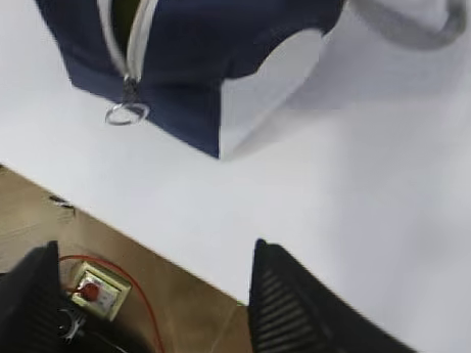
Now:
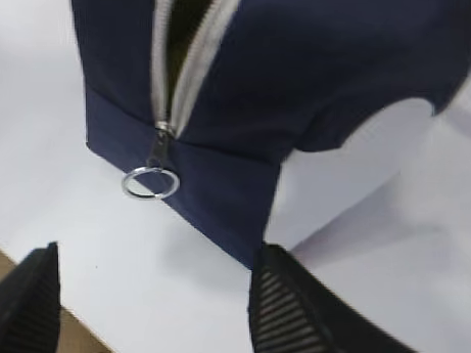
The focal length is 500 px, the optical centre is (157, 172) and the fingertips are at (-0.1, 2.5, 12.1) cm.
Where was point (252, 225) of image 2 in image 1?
[210, 130]
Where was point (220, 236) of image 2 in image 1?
[188, 141]
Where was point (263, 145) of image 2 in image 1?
[201, 80]
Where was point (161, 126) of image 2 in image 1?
[124, 77]
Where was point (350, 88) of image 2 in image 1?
[250, 40]
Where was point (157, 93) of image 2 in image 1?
[115, 58]
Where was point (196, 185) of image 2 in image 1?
[162, 109]
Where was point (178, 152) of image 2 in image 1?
[142, 91]
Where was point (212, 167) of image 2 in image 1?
[169, 97]
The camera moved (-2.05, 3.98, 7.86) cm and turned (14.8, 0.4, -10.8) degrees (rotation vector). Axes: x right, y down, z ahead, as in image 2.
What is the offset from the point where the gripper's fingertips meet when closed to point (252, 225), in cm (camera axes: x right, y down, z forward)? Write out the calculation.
Same point in image 1: (210, 130)
Lens distortion: small
Without the rotation = (210, 130) rotated by (-14.8, -0.4, 10.8) degrees = (202, 270)
Parallax in x = 202 - 252 = -50 px
Pixels from centre = 202 - 157 = 45 px
Depth = (focal length * move right - pixels from centre * move ahead) / parallax = (500 * (-2.05) - 45 * 7.86) / (-50) = (-1025 - 353.7) / (-50) = -1378.7 / (-50) = 27.6 cm
Right of the camera = (x - centre x) * depth / focal length = (252 - 157) * 27.6 / 500 = 5.2 cm
Down from the camera = (y - centre y) * depth / focal length = (225 - 172) * 27.6 / 500 = 2.9 cm
From the fingertips = (right, down, depth) - fingertips = (5.2, 2.9, 27.6) - (-0.1, 2.5, 12.1) = (5.3, 0.4, 15.5) cm
Is that point where the fingertips would close? no
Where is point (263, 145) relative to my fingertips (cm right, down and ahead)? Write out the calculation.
Same point in image 1: (201, 80)
Lens distortion: small
Without the rotation = (201, 80) rotated by (-14.8, -0.4, 10.8) degrees = (201, 219)
Parallax in y = 219 - 145 = 74 px
Pixels from centre = 219 - 172 = 47 px
Depth = (focal length * move down - pixels from centre * move ahead) / parallax = (500 * 3.98 - 47 * 7.86) / 74 = (1990 - 369.42) / 74 = 1620.58 / 74 = 21.9 cm
Right of the camera = (x - centre x) * depth / focal length = (263 - 157) * 21.9 / 500 = 4.6 cm
Down from the camera = (y - centre y) * depth / focal length = (145 - 172) * 21.9 / 500 = -1.2 cm
From the fingertips = (right, down, depth) - fingertips = (4.6, -1.2, 21.9) - (-0.1, 2.5, 12.1) = (4.7, -3.7, 9.8) cm
Is that point where the fingertips would close? no
